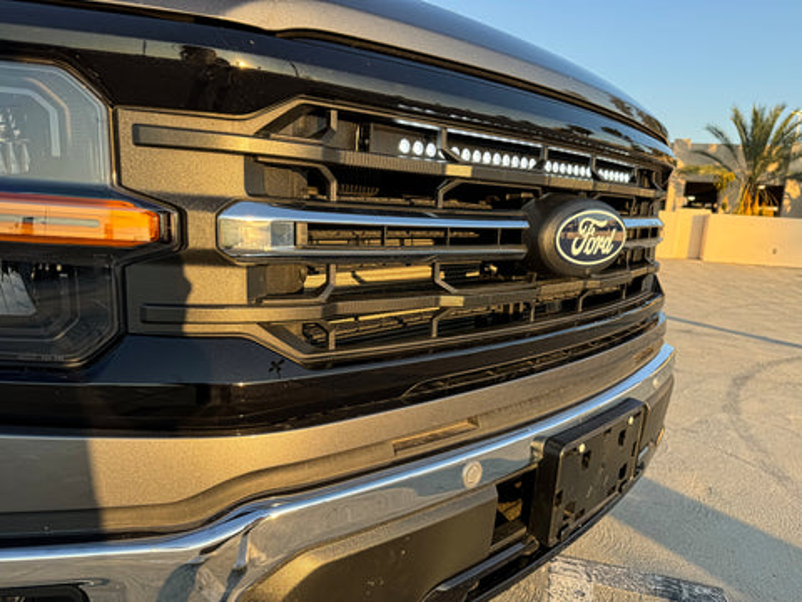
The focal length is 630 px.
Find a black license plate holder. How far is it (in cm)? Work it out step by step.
Position in the image: (585, 470)
Opposite edges: (533, 534), (640, 402)
Size in the image = sqrt((640 - 533)^2 + (534 - 402)^2) = 170 px
Actual size: about 34.5 cm
Depth = focal length * actual size / size in the image = 630 * 34.5 / 170 = 127.9 cm
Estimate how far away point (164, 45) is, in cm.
85.0
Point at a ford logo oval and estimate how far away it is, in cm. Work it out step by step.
Position in the image: (572, 234)
Opposite edges: (525, 233), (625, 238)
Size in the image = sqrt((625 - 525)^2 + (238 - 233)^2) = 100 px
Actual size: about 20.4 cm
Depth = focal length * actual size / size in the image = 630 * 20.4 / 100 = 128.5 cm
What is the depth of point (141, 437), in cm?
87.4
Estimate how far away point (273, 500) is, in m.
0.915
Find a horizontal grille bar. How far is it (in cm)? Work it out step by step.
Position in the image: (385, 234)
Opposite edges: (218, 231), (659, 238)
Size in the image = sqrt((659 - 218)^2 + (238 - 231)^2) = 441 px
Actual size: about 73.0 cm
Depth = focal length * actual size / size in the image = 630 * 73.0 / 441 = 104.3 cm
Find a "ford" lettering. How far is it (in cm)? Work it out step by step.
Position in the image: (590, 238)
Opposite edges: (557, 246), (625, 229)
Size in the image = sqrt((625 - 557)^2 + (246 - 229)^2) = 70 px
Actual size: about 14.9 cm
Depth = focal length * actual size / size in the image = 630 * 14.9 / 70 = 134.1 cm
